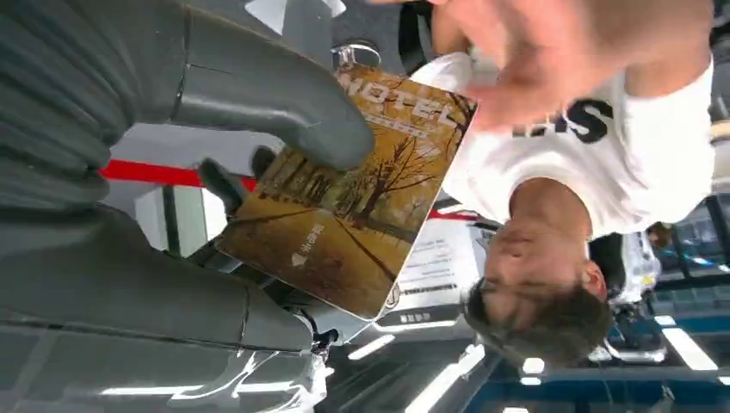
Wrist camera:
> quick q: the spot at column 640, row 290 under 0.9 m from the cam?
No
> dist the spot at column 640, row 290 to the spot at column 652, row 262?
Somewhere around 0.15 m.
> So how far away from us is the spot at column 652, row 262 in this picture?
I'd say 1.55 m.
